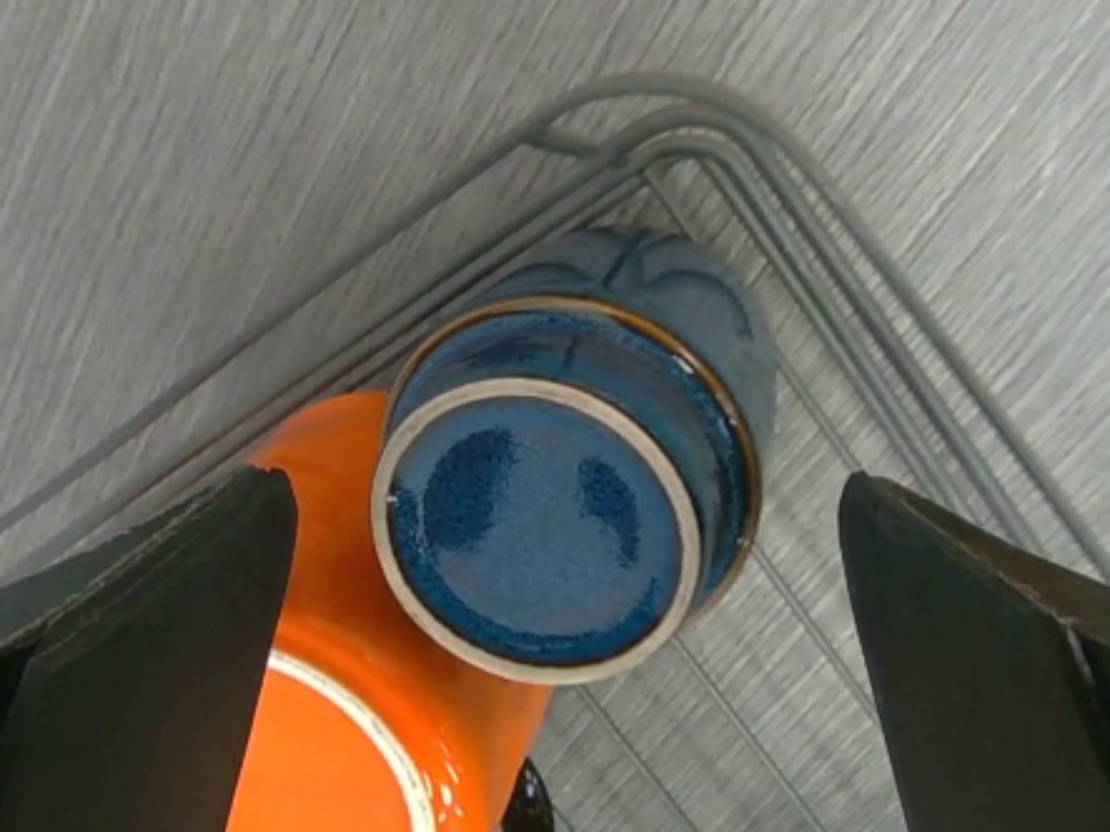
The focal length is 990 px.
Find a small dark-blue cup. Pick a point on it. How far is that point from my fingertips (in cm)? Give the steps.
Where the fingertips would meet: pixel (564, 489), depth ≈ 14.9 cm
Small dark-blue cup: pixel (580, 427), depth ≈ 13.8 cm
Forward = object depth - fingertip depth = 13.8 - 14.9 = -1.1 cm
Right of the fingertips ≈ 0.2 cm
Down from the fingertips ≈ -1.0 cm
Straight-line distance = √(forward² + right² + down²) = √((-1.1)² + 0.2² + (-1.0)²) = 1.5 cm
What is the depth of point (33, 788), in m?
0.08
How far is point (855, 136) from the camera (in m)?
0.22
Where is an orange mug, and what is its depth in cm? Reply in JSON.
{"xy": [387, 770], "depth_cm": 15.9}
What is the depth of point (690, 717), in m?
0.27
